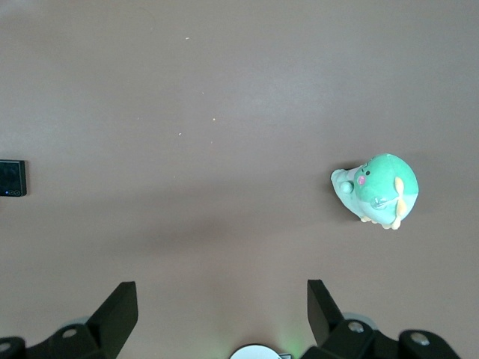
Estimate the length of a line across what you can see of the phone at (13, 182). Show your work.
Real span ≈ 8.4 cm
Opposite edges: (13, 160), (13, 197)
Span in the image = 197 - 160 = 37 px
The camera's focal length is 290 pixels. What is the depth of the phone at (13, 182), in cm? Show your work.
Depth = focal length × real span / span in the image = 290 × 8.4 / 37 = 65.8 cm
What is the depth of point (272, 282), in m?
0.696
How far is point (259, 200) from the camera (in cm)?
66.5
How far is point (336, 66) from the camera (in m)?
0.615
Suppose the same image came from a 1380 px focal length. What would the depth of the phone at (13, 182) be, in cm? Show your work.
Depth = focal length × real span / span in the image = 1380 × 8.4 / 37 = 313.3 cm
